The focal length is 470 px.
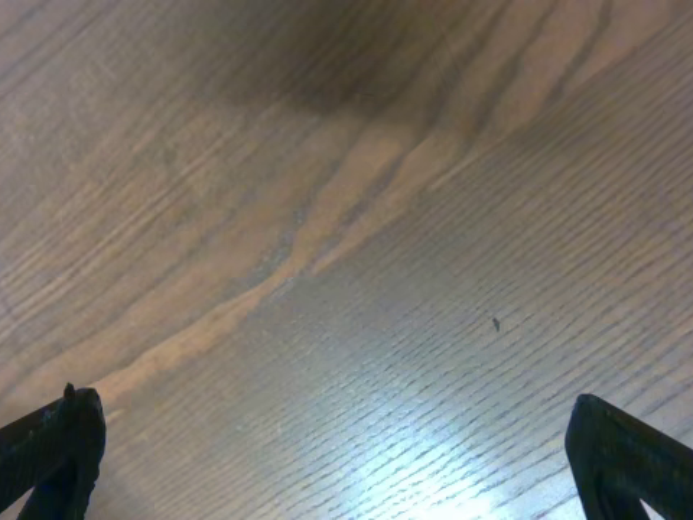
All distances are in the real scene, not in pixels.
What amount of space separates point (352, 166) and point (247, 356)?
0.12 m

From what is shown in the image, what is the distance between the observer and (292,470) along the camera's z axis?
25.5 cm

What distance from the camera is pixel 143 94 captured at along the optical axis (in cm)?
25.7

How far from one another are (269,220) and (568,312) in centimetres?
15.6

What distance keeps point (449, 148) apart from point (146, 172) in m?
0.17

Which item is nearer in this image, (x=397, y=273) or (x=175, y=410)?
(x=397, y=273)

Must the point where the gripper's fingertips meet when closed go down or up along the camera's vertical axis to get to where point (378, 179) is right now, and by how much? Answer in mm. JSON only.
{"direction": "up", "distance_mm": 75}

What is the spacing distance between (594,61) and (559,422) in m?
0.17

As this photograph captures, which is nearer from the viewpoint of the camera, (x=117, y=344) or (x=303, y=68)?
(x=303, y=68)

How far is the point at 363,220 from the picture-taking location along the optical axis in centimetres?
24.1

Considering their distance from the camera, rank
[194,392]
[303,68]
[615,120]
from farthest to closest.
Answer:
1. [194,392]
2. [303,68]
3. [615,120]

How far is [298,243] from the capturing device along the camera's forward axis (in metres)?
0.25

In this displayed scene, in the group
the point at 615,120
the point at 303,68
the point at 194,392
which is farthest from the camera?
the point at 194,392

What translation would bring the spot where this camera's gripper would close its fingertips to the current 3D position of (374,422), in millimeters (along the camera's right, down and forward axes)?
(17, 51, 151)

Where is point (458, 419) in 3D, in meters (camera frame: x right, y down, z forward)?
(0.056, 0.081, 0.238)

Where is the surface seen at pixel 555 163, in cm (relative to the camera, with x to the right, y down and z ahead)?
(9.9, -4.6, 22.4)

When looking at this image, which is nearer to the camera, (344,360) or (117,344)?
(344,360)

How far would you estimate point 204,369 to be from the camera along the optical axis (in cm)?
26.0

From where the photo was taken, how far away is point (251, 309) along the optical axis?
0.832 ft

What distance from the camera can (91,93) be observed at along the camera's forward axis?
26.2 centimetres

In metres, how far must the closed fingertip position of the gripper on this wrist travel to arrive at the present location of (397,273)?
0.15

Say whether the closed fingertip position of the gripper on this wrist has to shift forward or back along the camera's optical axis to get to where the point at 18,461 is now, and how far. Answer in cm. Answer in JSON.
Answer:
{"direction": "back", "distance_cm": 2.6}

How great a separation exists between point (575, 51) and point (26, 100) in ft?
0.98

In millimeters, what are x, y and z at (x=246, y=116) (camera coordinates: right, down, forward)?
(-54, -77, 248)

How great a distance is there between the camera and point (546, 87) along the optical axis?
8.75 inches

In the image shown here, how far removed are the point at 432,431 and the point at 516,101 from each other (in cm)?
16.8

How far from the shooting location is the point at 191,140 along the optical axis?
0.833ft
